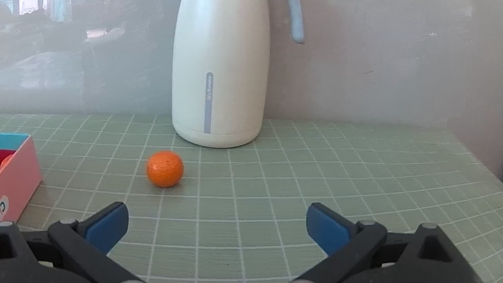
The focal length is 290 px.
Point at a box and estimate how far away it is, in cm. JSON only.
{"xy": [12, 180], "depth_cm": 22.2}
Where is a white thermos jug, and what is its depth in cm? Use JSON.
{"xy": [225, 45], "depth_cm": 32.4}
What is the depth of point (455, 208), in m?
0.271
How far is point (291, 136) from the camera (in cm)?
42.3
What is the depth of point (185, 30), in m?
0.336
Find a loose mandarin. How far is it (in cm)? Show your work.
Location: (165, 168)
Opposite edges: (146, 169), (183, 169)
Span in the image = 183 - 146 = 37 px
Actual span ~ 3.9 cm
Distance from the camera = focal length * actual span / span in the image = 290 * 3.9 / 37 = 30.6 cm
